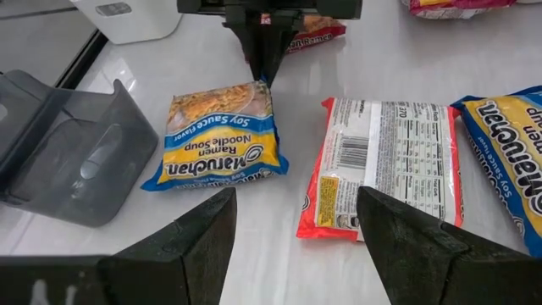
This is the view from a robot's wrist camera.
Horizontally speaking, is the white-and-red packet near (385, 165) between the blue-and-yellow soy sauce packet near (219, 135) and the left edge of the image?
A. yes B. no
Answer: B
Measuring horizontal pixel position from the image's left edge, is the white-and-red packet near (385, 165) farther from that edge than the blue-and-yellow soy sauce packet near (219, 135)?
A. yes B. no
Answer: A
If the camera panned left, would the grey tray near (59, 144)'s distance from the centre of the view grow?
A. yes B. no
Answer: B
With 12 o'clock as straight ahead, which is closer to the direction of the white tray near (127, 16) for a viewer at the camera looking where it looks: 3 o'clock or 9 o'clock?
A. 9 o'clock B. 3 o'clock
Answer: A
